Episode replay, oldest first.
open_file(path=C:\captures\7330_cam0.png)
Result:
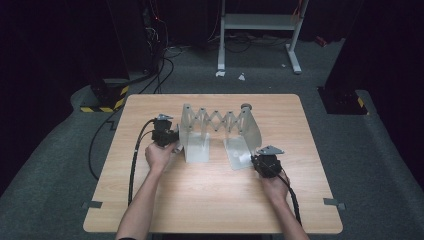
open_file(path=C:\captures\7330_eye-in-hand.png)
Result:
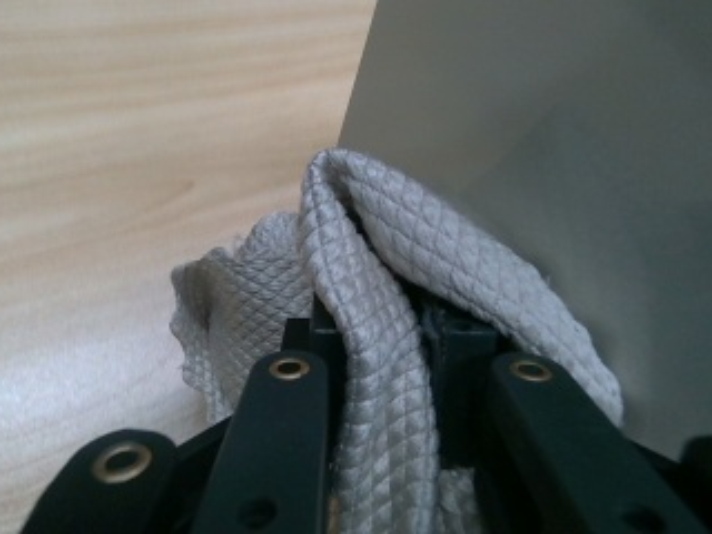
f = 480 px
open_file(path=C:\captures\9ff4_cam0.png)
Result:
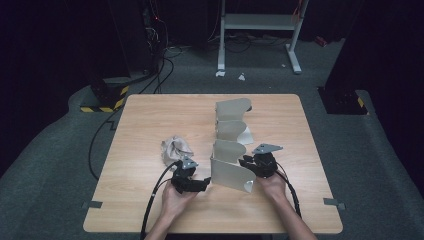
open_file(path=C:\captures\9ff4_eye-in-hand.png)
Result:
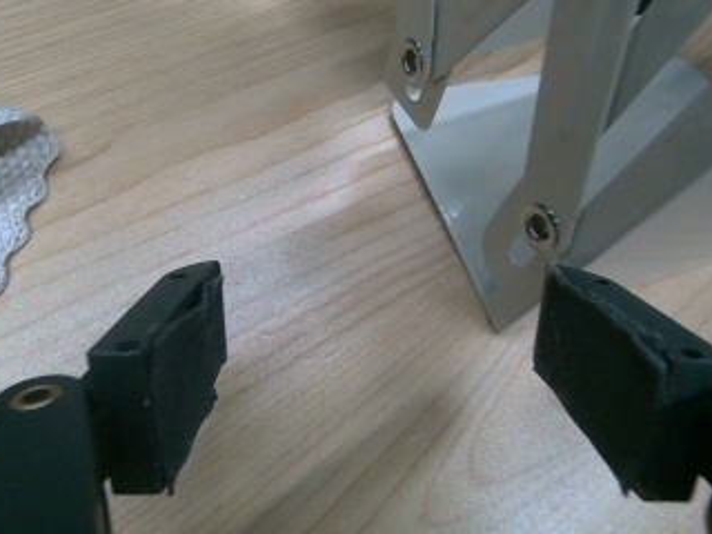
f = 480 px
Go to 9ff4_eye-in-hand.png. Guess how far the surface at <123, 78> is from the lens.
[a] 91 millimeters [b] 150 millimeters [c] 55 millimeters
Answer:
[b]
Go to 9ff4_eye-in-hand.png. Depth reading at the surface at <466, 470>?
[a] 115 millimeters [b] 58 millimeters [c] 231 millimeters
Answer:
[a]
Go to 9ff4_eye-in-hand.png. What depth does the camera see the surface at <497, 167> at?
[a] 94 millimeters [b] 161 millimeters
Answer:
[b]
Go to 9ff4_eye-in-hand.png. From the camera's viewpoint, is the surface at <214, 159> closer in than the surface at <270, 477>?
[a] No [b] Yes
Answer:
[a]
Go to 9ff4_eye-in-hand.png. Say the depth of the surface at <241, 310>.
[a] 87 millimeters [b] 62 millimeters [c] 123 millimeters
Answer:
[c]
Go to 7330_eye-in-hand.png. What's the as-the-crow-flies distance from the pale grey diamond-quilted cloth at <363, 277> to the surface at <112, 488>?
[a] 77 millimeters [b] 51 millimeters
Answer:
[b]
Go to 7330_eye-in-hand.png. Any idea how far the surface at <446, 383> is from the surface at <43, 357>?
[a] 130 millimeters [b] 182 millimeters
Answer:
[a]
